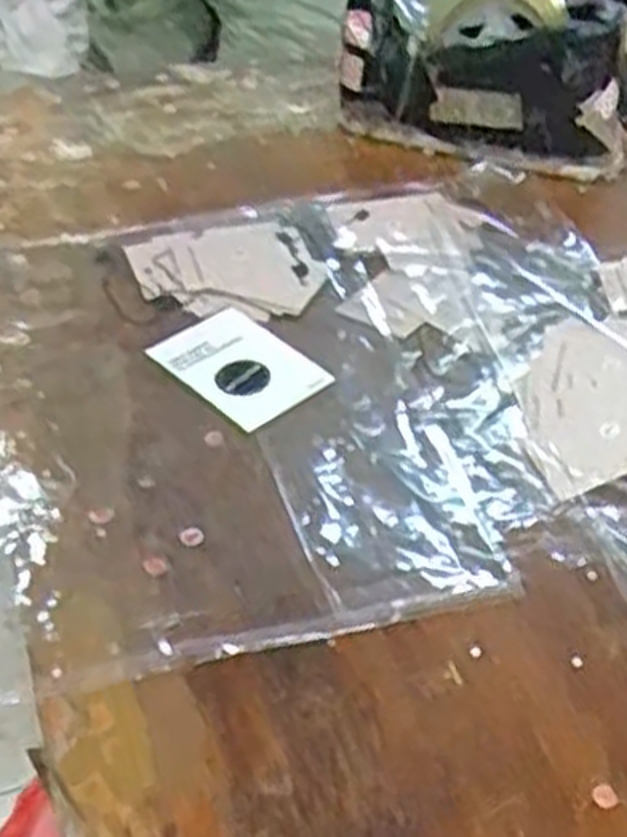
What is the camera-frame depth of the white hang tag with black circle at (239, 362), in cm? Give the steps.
Opposite edges: (145, 350), (333, 380)
Real span across the view ≈ 10.7 cm
Span in pixels = √((333 − 145)² + (380 − 350)²) = 190 px
Focal length ≈ 1130 px
Depth = focal length × real span / span in pixels = 1130 × 10.7 / 190 = 63.6 cm
